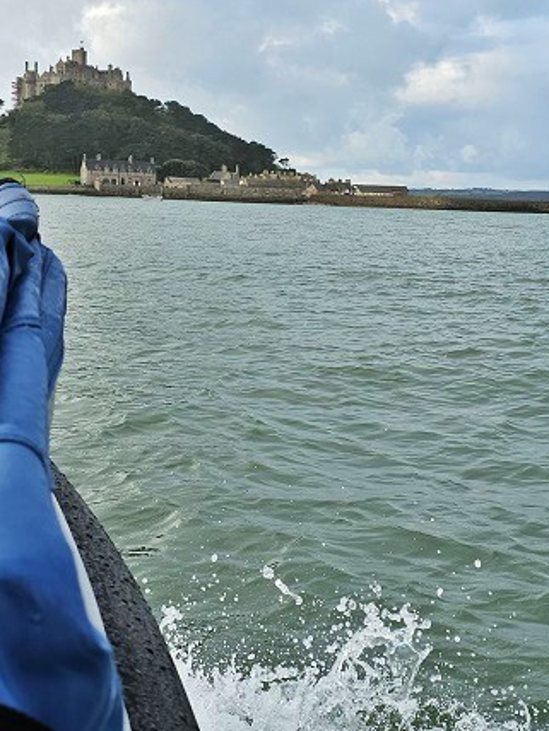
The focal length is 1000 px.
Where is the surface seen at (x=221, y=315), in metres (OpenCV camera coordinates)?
(-1.15, -1.09, 21.90)

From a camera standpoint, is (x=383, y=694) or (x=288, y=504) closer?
(x=383, y=694)

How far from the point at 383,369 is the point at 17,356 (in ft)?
40.8

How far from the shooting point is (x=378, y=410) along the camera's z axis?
11751 mm

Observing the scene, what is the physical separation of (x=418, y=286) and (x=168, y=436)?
18881 millimetres

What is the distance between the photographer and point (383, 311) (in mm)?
22355

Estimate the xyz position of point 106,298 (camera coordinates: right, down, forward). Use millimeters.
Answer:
(-4207, -1681, 25467)

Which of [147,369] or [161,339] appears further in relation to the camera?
[161,339]

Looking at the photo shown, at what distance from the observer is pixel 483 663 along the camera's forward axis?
5.37m

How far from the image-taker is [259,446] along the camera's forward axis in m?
10.1

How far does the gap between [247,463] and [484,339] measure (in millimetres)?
9318

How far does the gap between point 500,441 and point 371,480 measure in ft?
6.71

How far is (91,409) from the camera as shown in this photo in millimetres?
12144

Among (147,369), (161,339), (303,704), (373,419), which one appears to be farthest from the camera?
(161,339)

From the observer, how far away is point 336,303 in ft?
79.2

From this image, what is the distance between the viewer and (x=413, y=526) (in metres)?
7.45

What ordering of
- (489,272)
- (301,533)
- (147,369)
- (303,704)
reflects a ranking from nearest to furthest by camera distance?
(303,704) < (301,533) < (147,369) < (489,272)

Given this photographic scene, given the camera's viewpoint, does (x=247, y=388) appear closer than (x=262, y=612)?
No

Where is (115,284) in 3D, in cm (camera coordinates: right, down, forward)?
(-455, -231, 2907)

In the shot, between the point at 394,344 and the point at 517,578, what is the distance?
35.7ft

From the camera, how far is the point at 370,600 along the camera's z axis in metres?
6.16

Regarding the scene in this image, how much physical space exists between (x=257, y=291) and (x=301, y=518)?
65.0ft

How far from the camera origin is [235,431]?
10757mm
